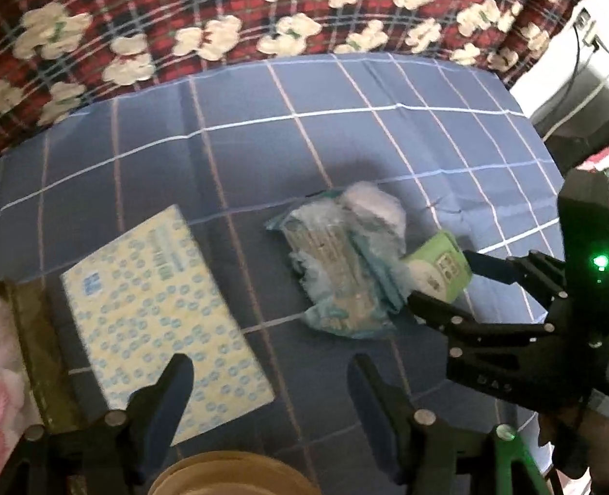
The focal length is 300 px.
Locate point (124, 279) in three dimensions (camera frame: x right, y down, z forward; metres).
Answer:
(-0.103, 0.017, 0.147)

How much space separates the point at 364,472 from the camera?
0.580ft

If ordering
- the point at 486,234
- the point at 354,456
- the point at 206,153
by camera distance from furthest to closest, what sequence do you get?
the point at 486,234 → the point at 206,153 → the point at 354,456

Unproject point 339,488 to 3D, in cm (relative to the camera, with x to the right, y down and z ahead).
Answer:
(3.3, 18.0, 16.9)

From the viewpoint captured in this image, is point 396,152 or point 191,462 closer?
point 191,462

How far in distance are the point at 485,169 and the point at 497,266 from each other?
167mm

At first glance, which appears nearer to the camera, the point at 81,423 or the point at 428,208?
the point at 81,423

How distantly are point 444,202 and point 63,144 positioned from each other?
1.333 ft

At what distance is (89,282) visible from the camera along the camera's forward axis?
143 millimetres

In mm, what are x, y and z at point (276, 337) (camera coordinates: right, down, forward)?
(-19, 64, 203)

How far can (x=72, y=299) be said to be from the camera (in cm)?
13.9

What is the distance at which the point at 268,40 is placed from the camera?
0.293 meters

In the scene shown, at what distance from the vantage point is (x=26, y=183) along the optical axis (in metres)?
0.208

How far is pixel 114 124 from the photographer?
0.809ft

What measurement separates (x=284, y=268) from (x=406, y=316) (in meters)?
0.105

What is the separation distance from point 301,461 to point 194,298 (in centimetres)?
14.2

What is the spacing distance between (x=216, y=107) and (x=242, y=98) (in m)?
0.030

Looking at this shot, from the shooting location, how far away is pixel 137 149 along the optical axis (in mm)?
241

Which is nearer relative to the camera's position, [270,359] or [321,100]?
[270,359]

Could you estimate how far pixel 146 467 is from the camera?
53mm

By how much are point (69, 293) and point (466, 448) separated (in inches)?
8.36

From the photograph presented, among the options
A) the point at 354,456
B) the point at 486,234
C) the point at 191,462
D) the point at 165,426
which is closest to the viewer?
the point at 165,426

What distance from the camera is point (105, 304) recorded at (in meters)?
0.141
